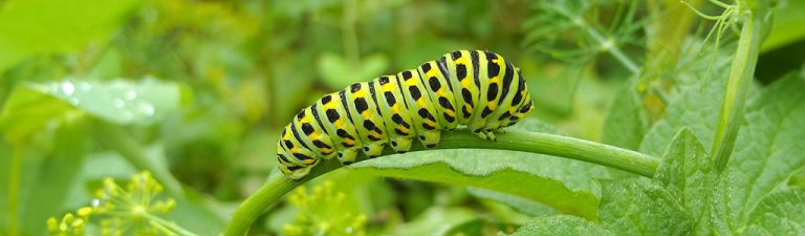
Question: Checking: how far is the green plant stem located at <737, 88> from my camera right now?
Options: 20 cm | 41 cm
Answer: 20 cm

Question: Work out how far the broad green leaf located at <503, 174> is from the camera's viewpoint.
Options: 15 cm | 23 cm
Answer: 23 cm

